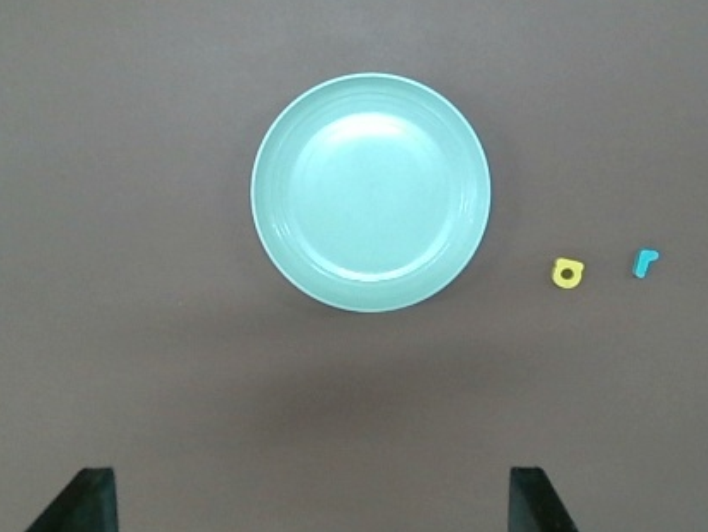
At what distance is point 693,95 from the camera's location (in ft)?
1.820

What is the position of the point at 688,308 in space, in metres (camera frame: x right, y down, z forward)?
(0.296, 0.037, 0.587)

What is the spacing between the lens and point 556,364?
0.595m

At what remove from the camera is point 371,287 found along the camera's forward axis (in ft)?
1.866

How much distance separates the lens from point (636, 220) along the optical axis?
1.881 ft

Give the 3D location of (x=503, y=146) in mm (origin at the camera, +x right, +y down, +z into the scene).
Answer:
(127, -102, 563)

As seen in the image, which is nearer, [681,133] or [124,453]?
[681,133]

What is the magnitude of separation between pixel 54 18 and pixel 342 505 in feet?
1.623

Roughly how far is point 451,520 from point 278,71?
431 mm

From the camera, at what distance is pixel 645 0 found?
0.541 meters

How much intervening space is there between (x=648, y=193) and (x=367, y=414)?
0.314m

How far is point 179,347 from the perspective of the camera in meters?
0.593

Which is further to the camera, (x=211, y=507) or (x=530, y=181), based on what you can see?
(x=211, y=507)

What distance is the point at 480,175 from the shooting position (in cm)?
54.2

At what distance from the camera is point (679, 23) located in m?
0.544

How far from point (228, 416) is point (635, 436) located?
367 mm

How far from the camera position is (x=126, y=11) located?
1.783 ft

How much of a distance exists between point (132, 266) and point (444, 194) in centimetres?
27.7

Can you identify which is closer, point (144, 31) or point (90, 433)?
point (144, 31)

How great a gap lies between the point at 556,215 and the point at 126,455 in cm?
44.0

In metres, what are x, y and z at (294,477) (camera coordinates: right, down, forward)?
(-0.054, 0.192, 0.614)
